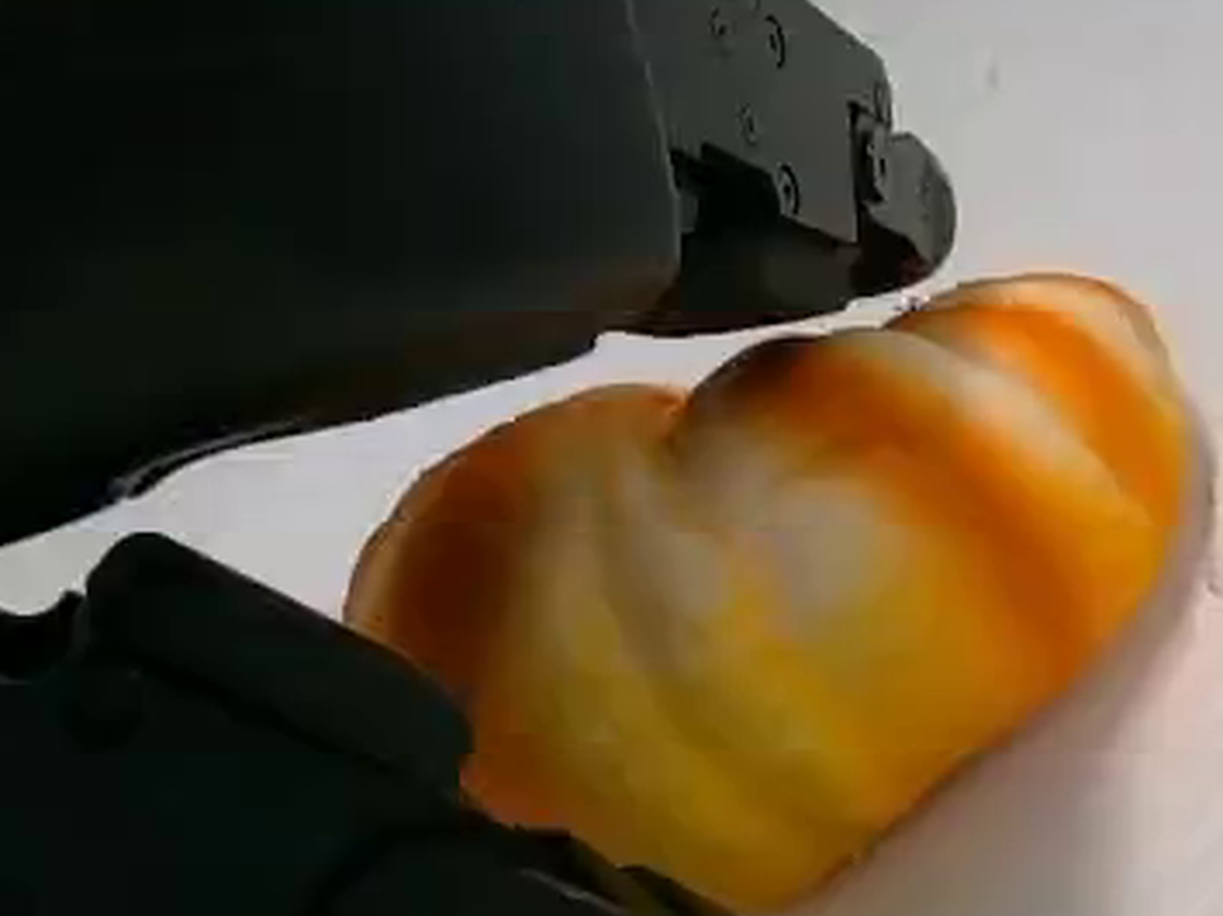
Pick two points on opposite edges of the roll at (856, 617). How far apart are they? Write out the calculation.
Real size ≈ 5.0 cm
Endpoints: (694, 388), (963, 769)
Apparent size = sqrt((963 - 694)^2 + (769 - 388)^2) = 466 px
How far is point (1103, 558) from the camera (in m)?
0.144
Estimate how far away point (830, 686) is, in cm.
13.5
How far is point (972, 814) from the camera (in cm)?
15.3
